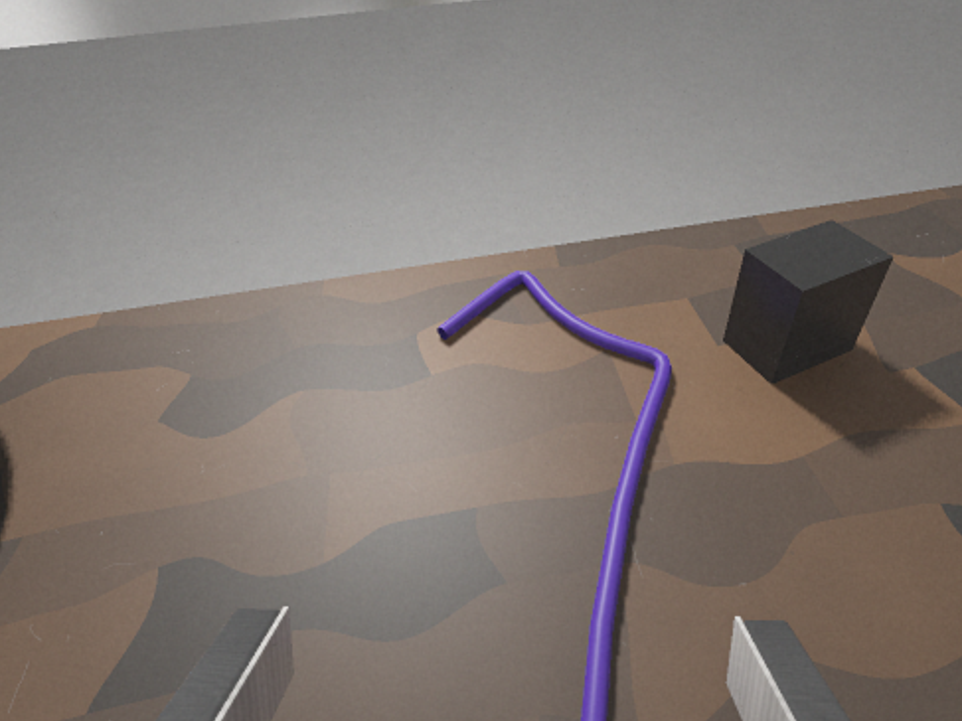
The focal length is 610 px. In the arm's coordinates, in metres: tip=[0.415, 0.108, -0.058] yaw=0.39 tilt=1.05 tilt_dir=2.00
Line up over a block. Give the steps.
Block: pixel (802, 299)
Spot straight below the gripper: (517, 682)
Offset right in the picture ≈ 0.091 m
Offset up in the picture ≈ 0.102 m
Picture right, in the arm's axes = (cos(yaw), sin(yaw)) = (cos(0.39), sin(0.39)) = (0.925, 0.380)
Picture up, in the arm's axes = (-sin(yaw), cos(yaw)) = (-0.380, 0.925)
Move = offset right * picture right + offset up * picture up = 0.091 * (0.925, 0.380) + 0.102 * (-0.380, 0.925) = (0.045, 0.129) m
Target = tip + move = (0.415, 0.108) + (0.045, 0.129) = (0.460, 0.237) m
Length of the move = sqrt(0.045^2 + 0.129^2) = 0.137 m
Lined up already (within 0.02 m)? 0.137 >= 0.02, so no
